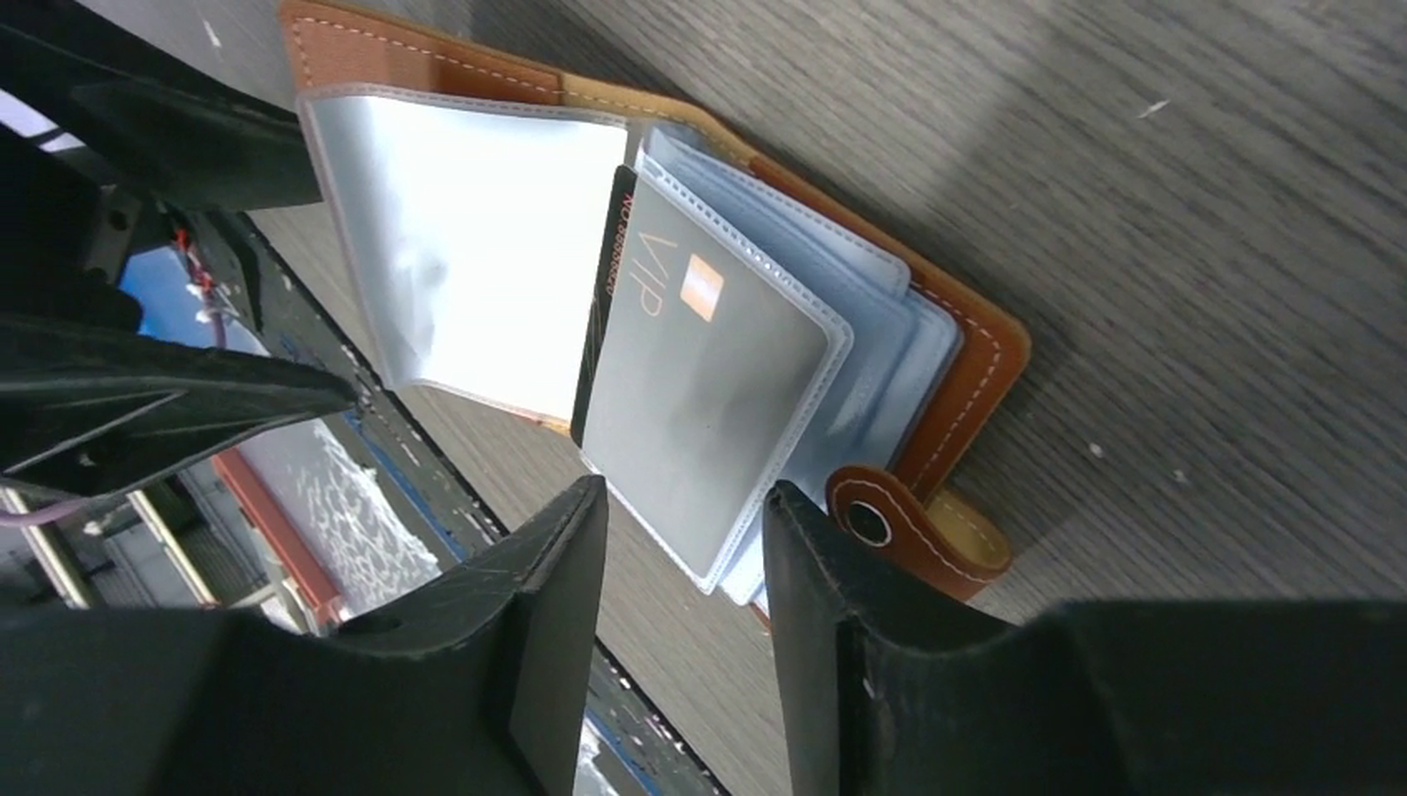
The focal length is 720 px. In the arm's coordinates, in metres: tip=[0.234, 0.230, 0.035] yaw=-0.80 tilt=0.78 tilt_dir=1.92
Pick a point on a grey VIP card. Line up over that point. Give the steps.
Grey VIP card: at (725, 347)
Going straight down, the gripper lands at: (707, 474)
Offset right in the image ≈ 0.005 m
Offset up in the image ≈ 0.033 m
Image right, in the arm's axes = (cos(yaw), sin(yaw)) = (cos(-0.80), sin(-0.80)) = (0.697, -0.717)
Image up, in the arm's axes = (-sin(yaw), cos(yaw)) = (0.717, 0.697)
Move = offset right × image right + offset up × image up = 0.005 × (0.697, -0.717) + 0.033 × (0.717, 0.697) = (0.027, 0.019) m
Goal = tip + move = (0.234, 0.230) + (0.027, 0.019) = (0.261, 0.249) m
Distance to move = √(0.027² + 0.019²) = 0.033 m
Lined up to begin with (within 0.02 m)? 0.033 ≥ 0.02, so no
